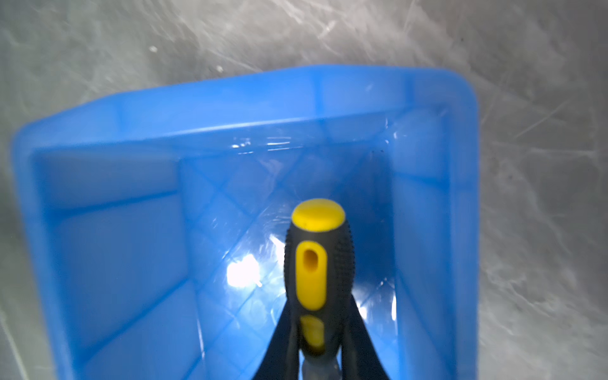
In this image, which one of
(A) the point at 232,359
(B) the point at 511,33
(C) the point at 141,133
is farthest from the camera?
(A) the point at 232,359

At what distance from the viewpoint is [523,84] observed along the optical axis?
0.329ft

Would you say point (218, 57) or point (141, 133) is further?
point (218, 57)

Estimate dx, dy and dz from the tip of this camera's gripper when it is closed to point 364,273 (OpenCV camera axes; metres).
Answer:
(0.030, -0.005, 0.021)

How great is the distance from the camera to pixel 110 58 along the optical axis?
0.384 feet

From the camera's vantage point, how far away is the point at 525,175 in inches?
4.10

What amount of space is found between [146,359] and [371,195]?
0.413 ft

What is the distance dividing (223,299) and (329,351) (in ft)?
0.273

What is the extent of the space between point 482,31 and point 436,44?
0.021 meters

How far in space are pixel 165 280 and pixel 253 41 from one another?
121mm

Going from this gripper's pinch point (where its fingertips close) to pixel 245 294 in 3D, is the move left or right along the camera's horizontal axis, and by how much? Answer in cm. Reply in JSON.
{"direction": "left", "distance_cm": 3.6}

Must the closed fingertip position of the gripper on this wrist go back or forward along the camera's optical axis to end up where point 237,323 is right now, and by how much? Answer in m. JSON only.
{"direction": "forward", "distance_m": 0.029}

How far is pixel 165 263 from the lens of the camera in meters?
0.105

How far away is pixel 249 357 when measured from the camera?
12.6cm

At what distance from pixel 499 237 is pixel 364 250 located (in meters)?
0.068

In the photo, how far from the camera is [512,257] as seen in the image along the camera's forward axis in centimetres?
10.9

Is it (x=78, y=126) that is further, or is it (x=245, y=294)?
(x=245, y=294)

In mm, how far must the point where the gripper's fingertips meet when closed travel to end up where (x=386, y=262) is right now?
47

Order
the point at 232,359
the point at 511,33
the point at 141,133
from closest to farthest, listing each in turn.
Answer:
the point at 141,133 → the point at 511,33 → the point at 232,359

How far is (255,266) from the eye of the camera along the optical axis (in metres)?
0.118

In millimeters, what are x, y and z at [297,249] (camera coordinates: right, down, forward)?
(-4, 17, 60)

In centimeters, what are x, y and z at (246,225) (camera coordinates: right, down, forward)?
(-3.5, 2.1, 11.5)

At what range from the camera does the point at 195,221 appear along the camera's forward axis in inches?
4.59

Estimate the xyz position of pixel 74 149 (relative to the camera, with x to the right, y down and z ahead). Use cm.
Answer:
(-7.3, -1.0, 6.5)

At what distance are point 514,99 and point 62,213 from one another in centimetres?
18.4

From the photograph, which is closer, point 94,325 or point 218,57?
point 94,325

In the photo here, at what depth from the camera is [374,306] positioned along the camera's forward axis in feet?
0.385
